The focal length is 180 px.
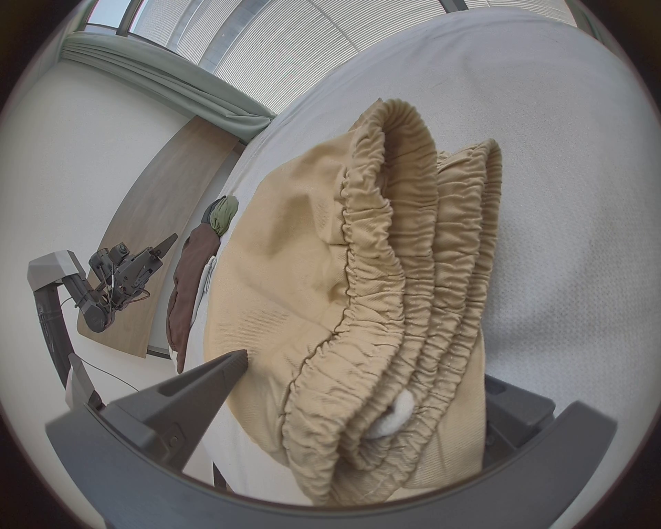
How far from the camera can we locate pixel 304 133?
289 millimetres

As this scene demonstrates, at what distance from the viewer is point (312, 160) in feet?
0.372

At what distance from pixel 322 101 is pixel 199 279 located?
526 millimetres

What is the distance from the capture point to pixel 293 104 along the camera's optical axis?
678mm

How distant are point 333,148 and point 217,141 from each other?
1407mm

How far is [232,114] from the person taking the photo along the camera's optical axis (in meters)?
0.847

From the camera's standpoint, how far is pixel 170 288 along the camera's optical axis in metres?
0.700

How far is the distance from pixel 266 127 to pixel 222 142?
0.341 meters

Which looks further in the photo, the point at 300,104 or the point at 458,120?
the point at 300,104

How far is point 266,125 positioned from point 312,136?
1068 millimetres

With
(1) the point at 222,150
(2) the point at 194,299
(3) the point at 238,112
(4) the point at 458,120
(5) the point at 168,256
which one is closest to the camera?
(4) the point at 458,120

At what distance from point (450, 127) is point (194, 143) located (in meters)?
1.410

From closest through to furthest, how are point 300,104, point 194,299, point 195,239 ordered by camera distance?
point 194,299 < point 195,239 < point 300,104

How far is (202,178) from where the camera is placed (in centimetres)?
88.4

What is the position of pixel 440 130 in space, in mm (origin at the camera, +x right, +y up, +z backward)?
(79, 96, -95)

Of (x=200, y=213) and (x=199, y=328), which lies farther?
(x=200, y=213)

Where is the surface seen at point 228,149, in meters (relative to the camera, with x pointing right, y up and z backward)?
(-0.722, 0.817, -1.023)

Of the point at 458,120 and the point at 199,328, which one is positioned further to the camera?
the point at 199,328

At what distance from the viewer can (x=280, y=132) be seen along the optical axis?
476 millimetres

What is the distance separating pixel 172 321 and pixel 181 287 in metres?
0.111

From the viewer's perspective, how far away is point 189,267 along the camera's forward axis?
0.407 meters

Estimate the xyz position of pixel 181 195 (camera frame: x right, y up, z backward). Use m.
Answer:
(-0.838, 0.391, -0.788)

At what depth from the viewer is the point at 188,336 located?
1.161ft
